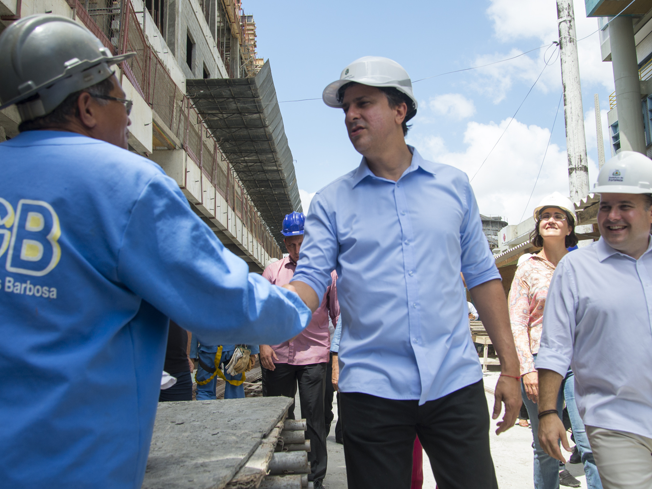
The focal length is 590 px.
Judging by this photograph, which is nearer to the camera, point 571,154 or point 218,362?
point 218,362

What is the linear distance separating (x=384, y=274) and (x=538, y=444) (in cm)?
242

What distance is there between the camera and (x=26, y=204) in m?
1.32

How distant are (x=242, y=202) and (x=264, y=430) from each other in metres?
20.4

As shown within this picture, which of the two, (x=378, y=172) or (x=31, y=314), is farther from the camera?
(x=378, y=172)

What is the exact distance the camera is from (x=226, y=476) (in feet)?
6.43

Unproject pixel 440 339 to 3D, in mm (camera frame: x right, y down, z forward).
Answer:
(440, 363, 2246)

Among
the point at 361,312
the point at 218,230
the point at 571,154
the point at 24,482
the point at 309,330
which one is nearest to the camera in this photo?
the point at 24,482

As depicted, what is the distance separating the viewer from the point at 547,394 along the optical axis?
9.01 feet

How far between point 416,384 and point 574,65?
830 cm

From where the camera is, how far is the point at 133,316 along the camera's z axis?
142cm

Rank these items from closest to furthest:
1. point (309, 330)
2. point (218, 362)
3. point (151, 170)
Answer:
point (151, 170), point (309, 330), point (218, 362)

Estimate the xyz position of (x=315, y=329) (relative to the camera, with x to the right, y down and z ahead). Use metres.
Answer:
(-0.10, 0.75, 5.20)

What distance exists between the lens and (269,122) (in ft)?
69.7

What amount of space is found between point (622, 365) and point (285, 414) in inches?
69.8

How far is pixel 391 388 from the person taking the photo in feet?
7.14

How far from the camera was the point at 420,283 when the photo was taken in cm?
231

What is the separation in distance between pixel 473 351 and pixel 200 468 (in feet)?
3.76

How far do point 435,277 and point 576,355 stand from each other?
40.4 inches

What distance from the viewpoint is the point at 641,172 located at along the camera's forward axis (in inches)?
111

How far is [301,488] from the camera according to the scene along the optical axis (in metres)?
2.43

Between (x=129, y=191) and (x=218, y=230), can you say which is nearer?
(x=129, y=191)

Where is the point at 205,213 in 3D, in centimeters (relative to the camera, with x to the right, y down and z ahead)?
(-339, -88, 1647)
